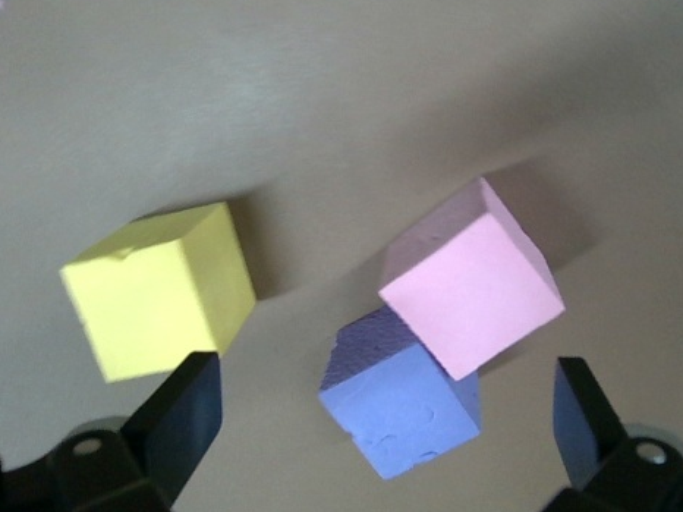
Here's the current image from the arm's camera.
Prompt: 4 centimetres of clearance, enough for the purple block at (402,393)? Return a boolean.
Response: false

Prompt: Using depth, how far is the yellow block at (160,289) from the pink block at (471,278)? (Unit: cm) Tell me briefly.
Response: I get 14.3 centimetres.

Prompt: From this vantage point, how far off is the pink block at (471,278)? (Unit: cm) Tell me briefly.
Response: Roughly 25.9 centimetres from the viewpoint.

